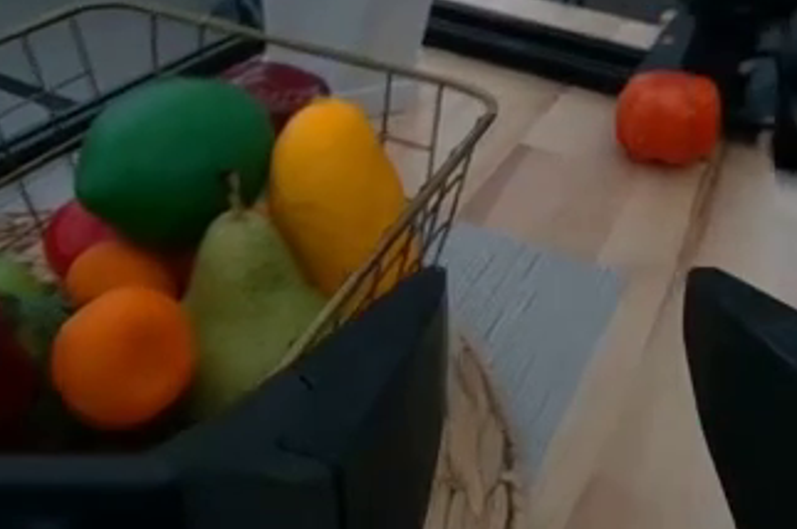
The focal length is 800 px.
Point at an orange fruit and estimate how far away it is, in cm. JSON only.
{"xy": [127, 339], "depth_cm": 25.8}
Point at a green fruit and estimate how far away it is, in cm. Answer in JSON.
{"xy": [181, 137], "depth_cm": 31.8}
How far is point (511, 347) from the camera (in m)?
0.417
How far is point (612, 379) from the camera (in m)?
0.409
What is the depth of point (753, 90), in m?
0.656
